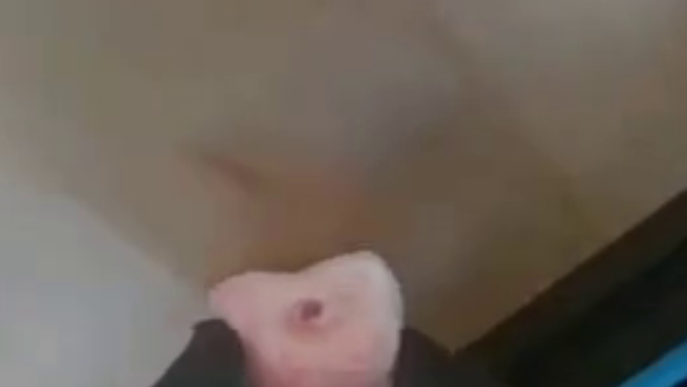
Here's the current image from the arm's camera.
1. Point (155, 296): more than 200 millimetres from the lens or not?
No.
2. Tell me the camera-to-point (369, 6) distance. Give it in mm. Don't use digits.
Ninety-four millimetres.
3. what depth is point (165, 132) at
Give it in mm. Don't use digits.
Ninety-seven millimetres.
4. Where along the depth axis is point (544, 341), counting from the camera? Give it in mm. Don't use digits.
One hundred eight millimetres.
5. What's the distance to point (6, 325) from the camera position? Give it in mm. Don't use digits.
One hundred seven millimetres.
